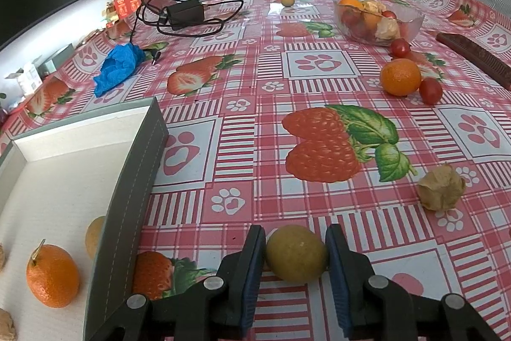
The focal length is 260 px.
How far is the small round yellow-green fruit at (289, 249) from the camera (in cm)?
11.1
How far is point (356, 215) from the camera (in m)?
0.136
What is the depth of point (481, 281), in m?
0.102
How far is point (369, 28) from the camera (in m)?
0.274
